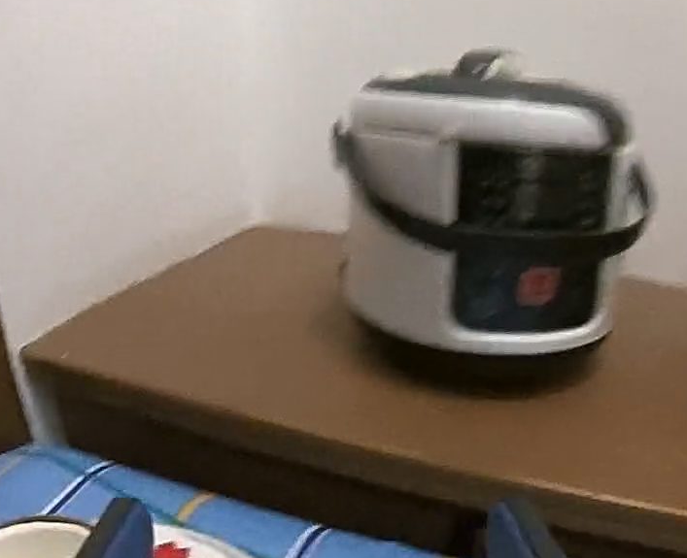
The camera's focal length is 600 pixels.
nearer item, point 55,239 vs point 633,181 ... point 633,181
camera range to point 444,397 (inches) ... 15.3
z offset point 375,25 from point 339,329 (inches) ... 6.5
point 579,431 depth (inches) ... 13.8
